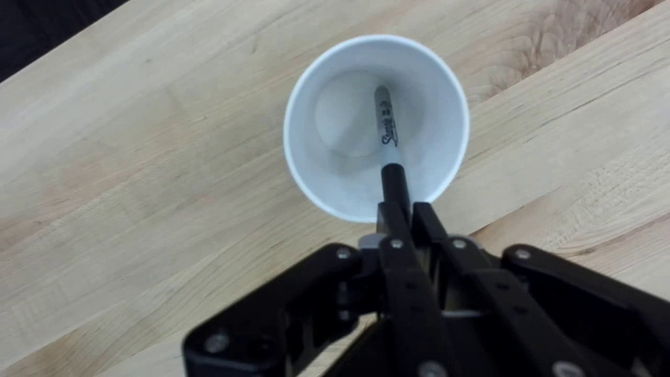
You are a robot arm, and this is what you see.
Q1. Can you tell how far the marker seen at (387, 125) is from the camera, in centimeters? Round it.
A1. 21 centimeters

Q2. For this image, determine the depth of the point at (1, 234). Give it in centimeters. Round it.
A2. 31 centimeters

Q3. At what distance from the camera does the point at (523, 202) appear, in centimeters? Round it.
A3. 30 centimeters

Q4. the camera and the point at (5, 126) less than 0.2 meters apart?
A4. no

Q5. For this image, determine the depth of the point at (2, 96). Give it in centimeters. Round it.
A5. 30 centimeters

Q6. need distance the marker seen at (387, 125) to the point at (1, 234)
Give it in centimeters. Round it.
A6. 33 centimeters

